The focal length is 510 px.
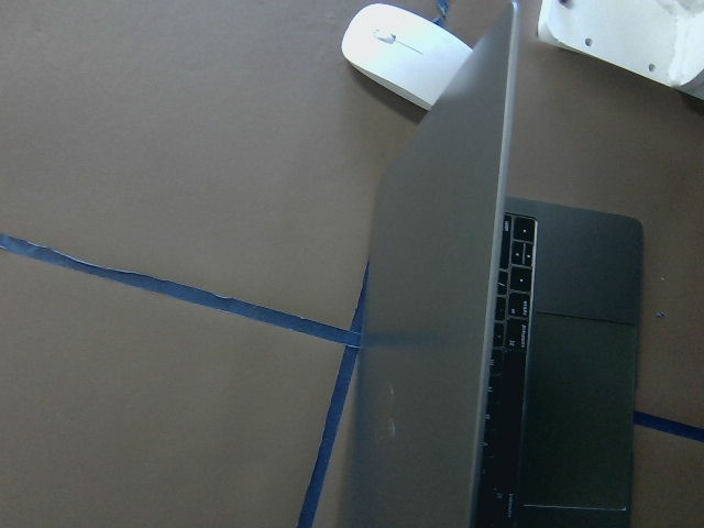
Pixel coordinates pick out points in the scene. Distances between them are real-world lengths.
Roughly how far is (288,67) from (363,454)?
0.27 metres

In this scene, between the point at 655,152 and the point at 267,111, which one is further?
the point at 655,152

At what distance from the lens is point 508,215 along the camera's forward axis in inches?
14.70

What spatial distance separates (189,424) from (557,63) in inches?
15.06

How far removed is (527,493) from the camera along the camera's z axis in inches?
13.70

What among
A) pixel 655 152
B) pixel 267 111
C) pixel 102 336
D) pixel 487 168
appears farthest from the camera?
pixel 655 152

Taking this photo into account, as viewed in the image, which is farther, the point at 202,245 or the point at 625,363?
the point at 625,363

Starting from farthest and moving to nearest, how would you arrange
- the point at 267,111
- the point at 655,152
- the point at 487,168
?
the point at 655,152, the point at 267,111, the point at 487,168

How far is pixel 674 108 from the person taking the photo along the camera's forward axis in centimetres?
42.3

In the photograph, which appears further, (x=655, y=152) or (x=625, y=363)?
(x=655, y=152)

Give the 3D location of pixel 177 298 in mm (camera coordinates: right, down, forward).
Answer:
(-114, 21, 333)

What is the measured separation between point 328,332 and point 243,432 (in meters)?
0.08

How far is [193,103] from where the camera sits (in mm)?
350

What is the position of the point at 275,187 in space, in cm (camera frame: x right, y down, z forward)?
(-5.3, -5.5, 35.4)

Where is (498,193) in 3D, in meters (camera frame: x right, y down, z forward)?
(0.047, -0.024, 0.164)

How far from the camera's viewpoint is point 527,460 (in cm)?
35.1

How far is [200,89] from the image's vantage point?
1.154 ft

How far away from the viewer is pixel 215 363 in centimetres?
33.3

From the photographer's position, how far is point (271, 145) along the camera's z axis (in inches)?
14.06

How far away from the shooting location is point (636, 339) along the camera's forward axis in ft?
1.24

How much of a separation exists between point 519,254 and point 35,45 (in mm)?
357

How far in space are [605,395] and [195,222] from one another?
0.31m

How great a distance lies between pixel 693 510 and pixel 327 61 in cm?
42.9
